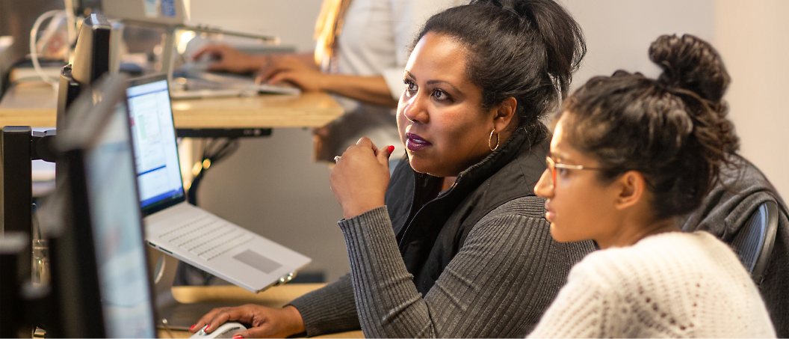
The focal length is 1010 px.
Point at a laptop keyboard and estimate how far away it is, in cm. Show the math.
Location: (207, 236)
Edges: (159, 236), (252, 237)
Span in the image = √((252 - 159)² + (237 - 236)²) = 93 px
Real span ≈ 14.5 cm
Depth = focal length · real span / span in the image = 1010 · 14.5 / 93 = 157.5 cm
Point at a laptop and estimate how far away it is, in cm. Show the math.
Location: (184, 216)
Edges: (126, 90), (257, 291)
Span in the image = √((257 - 126)² + (291 - 90)²) = 240 px
Real span ≈ 38.0 cm
Depth = focal length · real span / span in the image = 1010 · 38.0 / 240 = 159.9 cm
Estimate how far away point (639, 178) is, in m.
1.06
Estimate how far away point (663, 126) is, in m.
1.04
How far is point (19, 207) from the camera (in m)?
1.06
